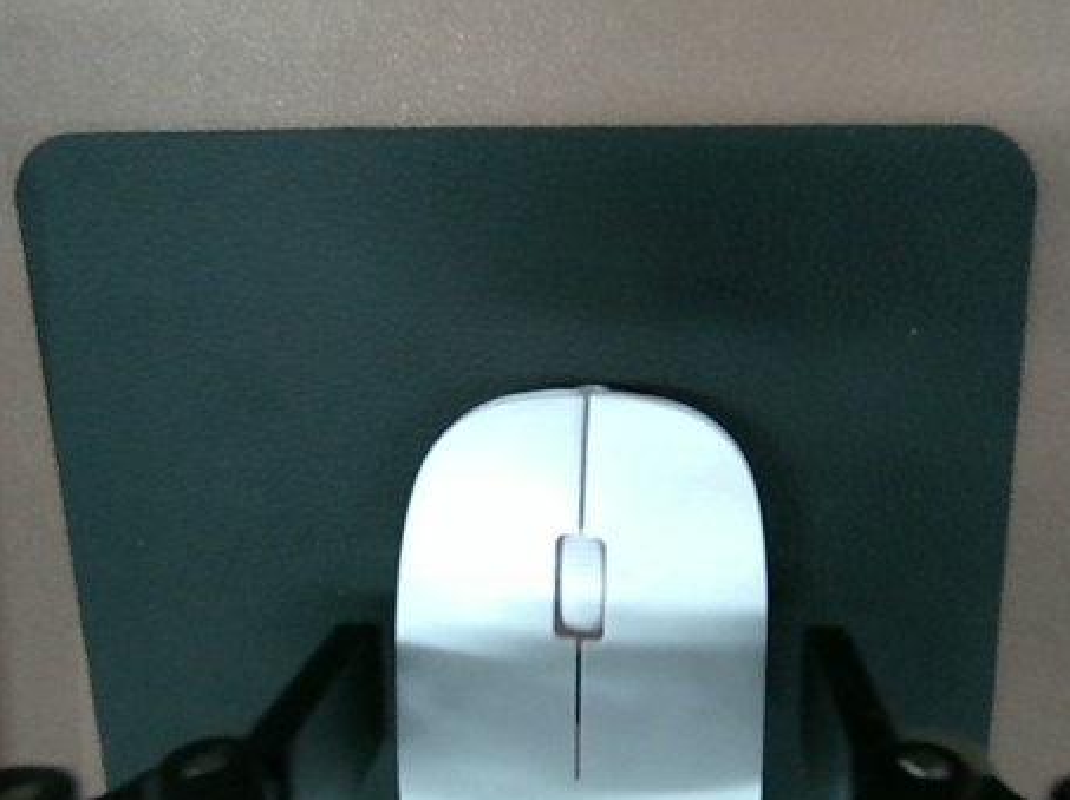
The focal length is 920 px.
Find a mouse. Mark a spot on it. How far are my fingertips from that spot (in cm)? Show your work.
Where the fingertips would meet: pixel (590, 693), depth: about 16.4 cm
Mouse: pixel (579, 602), depth: about 14.2 cm
Ahead = object depth - fingertip depth = 14.2 - 16.4 = -2.2 cm
Right of the fingertips: about 0.0 cm
Down from the fingertips: about -2.3 cm
Distance = sqrt(ahead^2 + right^2 + down^2) = sqrt((-2.2)^2 + 0.0^2 + (-2.3)^2) = 3.2 cm
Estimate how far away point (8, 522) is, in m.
0.160
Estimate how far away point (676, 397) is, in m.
0.154
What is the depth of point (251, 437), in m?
0.156
